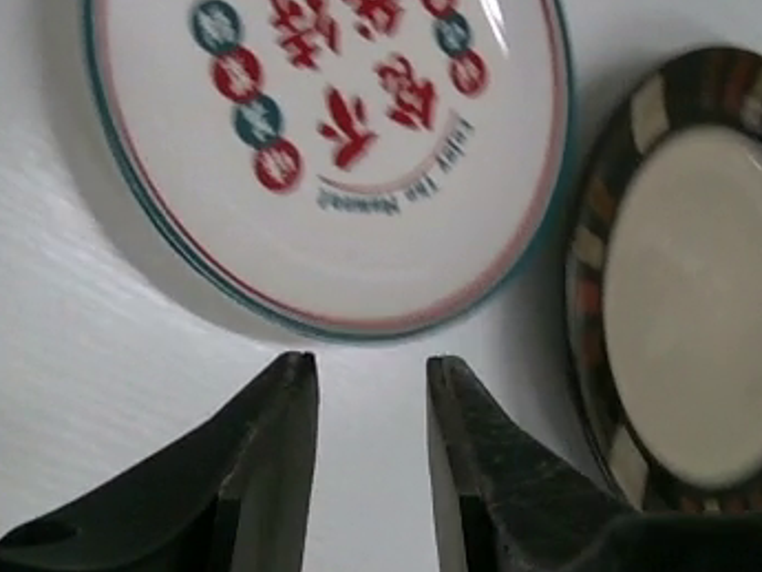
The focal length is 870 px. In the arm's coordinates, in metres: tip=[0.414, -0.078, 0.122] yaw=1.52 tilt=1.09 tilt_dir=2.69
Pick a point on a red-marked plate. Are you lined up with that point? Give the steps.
Red-marked plate: at (332, 43)
Going straight down, the gripper lands at: (141, 359)
Gap right in the picture ≈ 0.057 m
Gap up in the picture ≈ 0.099 m
Picture right, in the arm's axes = (cos(yaw), sin(yaw)) = (cos(1.52), sin(1.52)) = (0.051, 0.999)
Picture up, in the arm's axes = (-sin(yaw), cos(yaw)) = (-0.999, 0.051)
Move = gap right * picture right + gap up * picture up = 0.057 * (0.051, 0.999) + 0.099 * (-0.999, 0.051) = (-0.096, 0.062) m
New position = tip + move = (0.414, -0.078) + (-0.096, 0.062) = (0.318, -0.016) m
Length of the move = sqrt((-0.096)^2 + 0.062^2) = 0.114 m
Lined up (within 0.02 m)? 0.114 >= 0.02, so no
